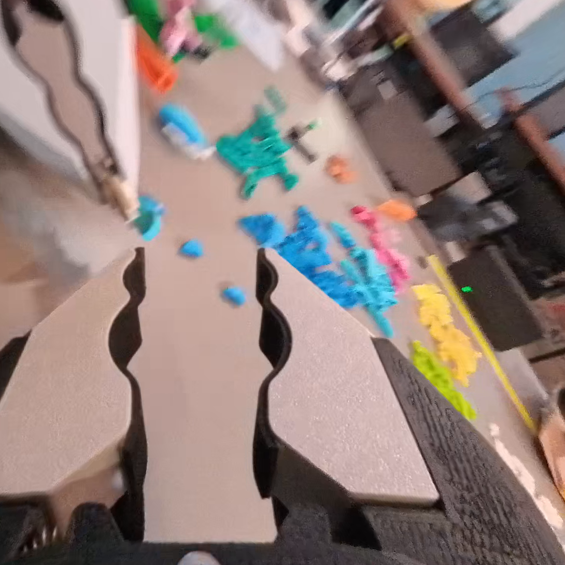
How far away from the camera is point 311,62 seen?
605 millimetres

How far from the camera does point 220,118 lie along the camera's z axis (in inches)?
13.49

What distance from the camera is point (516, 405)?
0.551m

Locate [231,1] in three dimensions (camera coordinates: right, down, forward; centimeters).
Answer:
(-7.1, -34.1, 50.8)

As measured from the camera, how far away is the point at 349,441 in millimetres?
74

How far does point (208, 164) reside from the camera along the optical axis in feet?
0.964

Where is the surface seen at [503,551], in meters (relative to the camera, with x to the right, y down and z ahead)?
(0.028, 0.036, 0.063)

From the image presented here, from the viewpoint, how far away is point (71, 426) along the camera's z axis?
6.7cm

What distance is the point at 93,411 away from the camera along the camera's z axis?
0.070 m

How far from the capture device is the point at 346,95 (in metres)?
0.772

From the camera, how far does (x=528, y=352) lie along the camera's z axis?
12.450ft
